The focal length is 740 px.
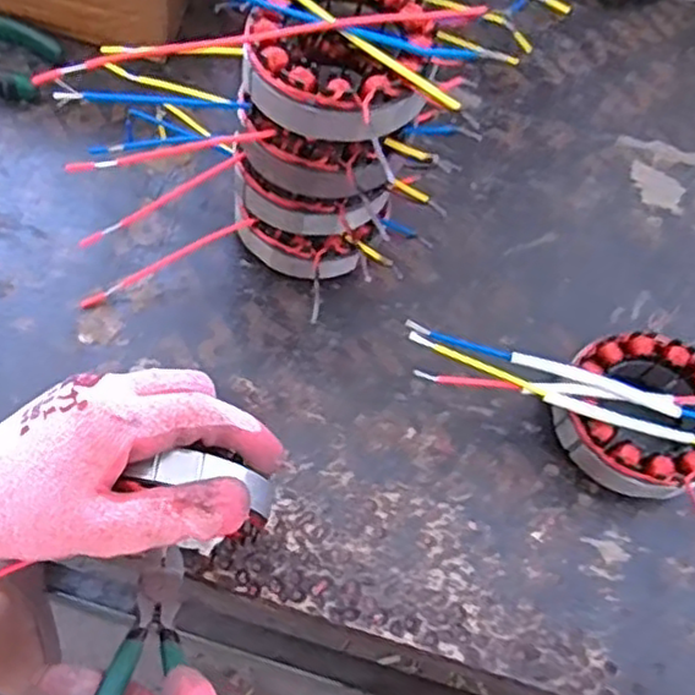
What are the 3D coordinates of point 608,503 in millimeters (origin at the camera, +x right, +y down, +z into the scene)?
(134, 86, 415)

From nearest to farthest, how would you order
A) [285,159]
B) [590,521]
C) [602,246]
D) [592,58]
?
[285,159] → [590,521] → [602,246] → [592,58]

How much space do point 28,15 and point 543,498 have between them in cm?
43.8

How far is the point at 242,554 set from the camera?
36.0 cm

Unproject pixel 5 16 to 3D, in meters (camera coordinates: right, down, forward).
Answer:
(-0.225, -0.212, 0.477)

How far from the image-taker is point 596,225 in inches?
19.90

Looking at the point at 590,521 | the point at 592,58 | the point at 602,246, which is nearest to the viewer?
the point at 590,521

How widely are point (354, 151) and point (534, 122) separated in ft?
0.725

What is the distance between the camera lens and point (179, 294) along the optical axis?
42.5cm

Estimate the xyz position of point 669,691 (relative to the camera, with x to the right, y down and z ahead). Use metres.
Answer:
(0.151, 0.168, 0.369)

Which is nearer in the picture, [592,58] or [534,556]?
[534,556]

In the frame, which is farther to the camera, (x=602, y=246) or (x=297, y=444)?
(x=602, y=246)

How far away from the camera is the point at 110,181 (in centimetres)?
44.5

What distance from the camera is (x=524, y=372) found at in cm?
39.7

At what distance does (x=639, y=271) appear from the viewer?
49.5 cm

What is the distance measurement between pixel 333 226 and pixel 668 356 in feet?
0.637

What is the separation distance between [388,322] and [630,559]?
179 mm

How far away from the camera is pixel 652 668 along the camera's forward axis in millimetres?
373

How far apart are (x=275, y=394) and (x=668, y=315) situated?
0.242 m

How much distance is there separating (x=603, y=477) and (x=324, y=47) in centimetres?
26.1

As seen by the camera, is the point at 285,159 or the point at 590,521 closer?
the point at 285,159

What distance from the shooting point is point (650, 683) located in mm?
369

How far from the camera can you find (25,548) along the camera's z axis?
261 millimetres
